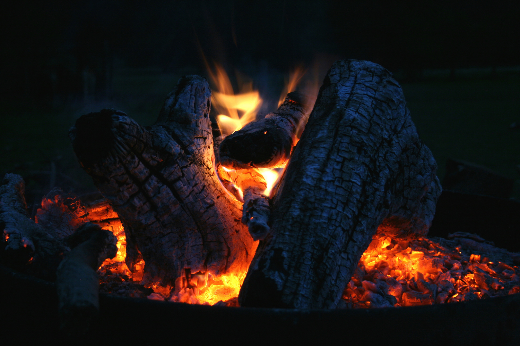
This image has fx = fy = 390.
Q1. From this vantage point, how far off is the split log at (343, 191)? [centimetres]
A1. 53.7 cm

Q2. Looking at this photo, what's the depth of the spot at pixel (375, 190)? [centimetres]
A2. 56.3 cm

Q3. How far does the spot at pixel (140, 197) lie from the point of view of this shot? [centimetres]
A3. 53.9 cm

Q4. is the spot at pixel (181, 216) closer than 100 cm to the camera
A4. yes

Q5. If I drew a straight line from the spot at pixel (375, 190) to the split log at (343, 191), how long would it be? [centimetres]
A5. 5.8 cm

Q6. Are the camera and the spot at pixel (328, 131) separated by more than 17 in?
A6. yes

